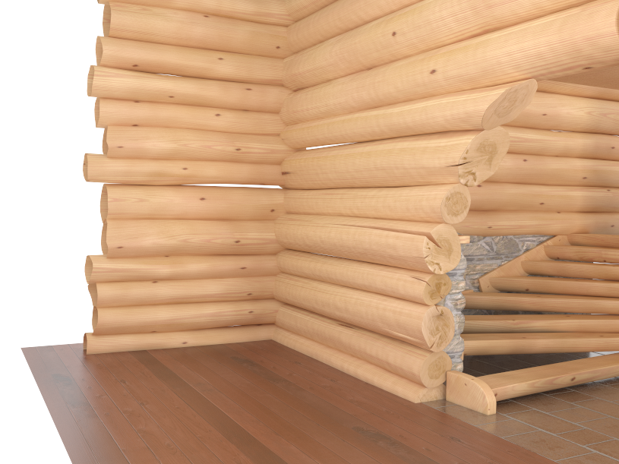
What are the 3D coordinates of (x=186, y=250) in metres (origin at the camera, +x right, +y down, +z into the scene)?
(-1.50, 0.23, 8.17)

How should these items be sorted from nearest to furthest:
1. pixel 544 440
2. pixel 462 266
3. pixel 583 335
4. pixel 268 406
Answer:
pixel 544 440
pixel 268 406
pixel 462 266
pixel 583 335

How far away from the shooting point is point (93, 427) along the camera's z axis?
5.25m

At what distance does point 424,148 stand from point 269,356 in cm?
313

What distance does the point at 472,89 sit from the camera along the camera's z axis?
5.63m

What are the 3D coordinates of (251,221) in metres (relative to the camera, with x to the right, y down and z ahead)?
(-0.74, -0.14, 8.64)

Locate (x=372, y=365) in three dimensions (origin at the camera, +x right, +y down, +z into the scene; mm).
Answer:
(640, 1359, 6853)

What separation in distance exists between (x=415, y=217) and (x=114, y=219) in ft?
11.8

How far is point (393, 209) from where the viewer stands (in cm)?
660

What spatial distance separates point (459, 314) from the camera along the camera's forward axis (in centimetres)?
632

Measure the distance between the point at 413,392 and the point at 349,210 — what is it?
2.14 meters

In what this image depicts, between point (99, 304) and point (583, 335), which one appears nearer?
point (583, 335)

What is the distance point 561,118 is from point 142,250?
5.33 m

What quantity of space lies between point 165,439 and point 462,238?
3143 mm

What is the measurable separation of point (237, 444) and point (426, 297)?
2.15 meters

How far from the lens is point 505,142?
5.82 m

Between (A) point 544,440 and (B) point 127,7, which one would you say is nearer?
(A) point 544,440

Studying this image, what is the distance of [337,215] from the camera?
766 centimetres

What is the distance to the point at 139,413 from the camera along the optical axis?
563 cm

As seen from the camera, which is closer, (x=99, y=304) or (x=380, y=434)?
(x=380, y=434)

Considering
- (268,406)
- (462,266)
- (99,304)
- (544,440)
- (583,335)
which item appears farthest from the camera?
(99,304)

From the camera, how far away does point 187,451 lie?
4804 mm

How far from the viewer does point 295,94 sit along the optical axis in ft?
27.3
